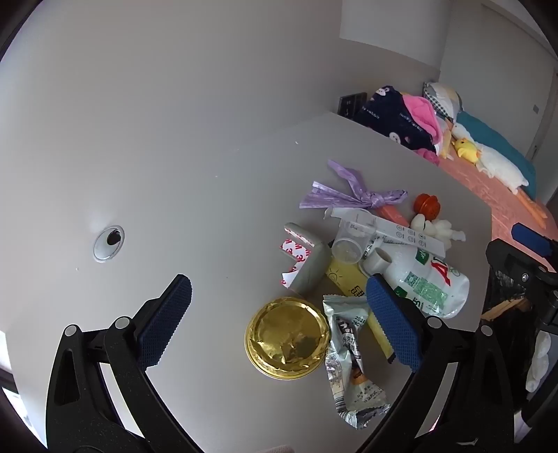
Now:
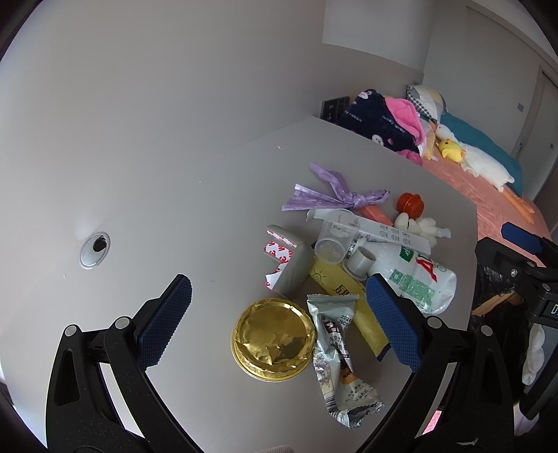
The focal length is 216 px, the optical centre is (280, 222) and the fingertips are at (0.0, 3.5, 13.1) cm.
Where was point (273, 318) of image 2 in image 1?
[288, 317]
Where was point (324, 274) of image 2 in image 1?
[341, 274]
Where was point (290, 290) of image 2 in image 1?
[306, 289]
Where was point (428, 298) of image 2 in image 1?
[440, 302]
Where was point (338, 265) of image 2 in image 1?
[354, 265]
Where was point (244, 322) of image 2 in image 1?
[259, 320]
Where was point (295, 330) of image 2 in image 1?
[310, 330]
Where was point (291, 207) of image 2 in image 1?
[309, 205]
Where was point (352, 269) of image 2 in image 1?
[368, 270]
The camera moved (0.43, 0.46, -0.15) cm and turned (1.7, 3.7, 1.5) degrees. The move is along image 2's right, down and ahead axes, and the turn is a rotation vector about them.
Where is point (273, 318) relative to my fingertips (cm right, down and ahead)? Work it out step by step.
In image 1: (288, 317)
Lens distortion: small
With the camera's turn undone = (288, 317) rotated by (-1.7, -3.7, -1.5) degrees = (277, 325)
Shift in y = 325 - 318 = 7 px, too small to triangulate
Estimated depth: about 16.6 cm
Right of the camera: about -0.6 cm
Down from the camera: about 7.9 cm
From the fingertips = (right, down, depth) - fingertips = (-0.6, 7.9, 16.6) - (0.0, 3.5, 13.1) = (-0.6, 4.4, 3.5) cm
Would the fingertips close on that exact spot? no
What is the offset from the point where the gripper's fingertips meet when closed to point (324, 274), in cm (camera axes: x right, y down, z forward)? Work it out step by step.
In image 1: (341, 274)
Lens distortion: small
With the camera's turn undone = (341, 274) rotated by (-1.7, -3.7, -1.5) degrees = (328, 279)
Shift in y = 279 - 274 = 5 px, too small to triangulate
Estimated depth: about 21.4 cm
Right of the camera: about 4.6 cm
Down from the camera: about 5.4 cm
From the fingertips = (right, down, depth) - fingertips = (4.6, 5.4, 21.4) - (0.0, 3.5, 13.1) = (4.6, 1.9, 8.3) cm
Would the fingertips close on that exact spot? no
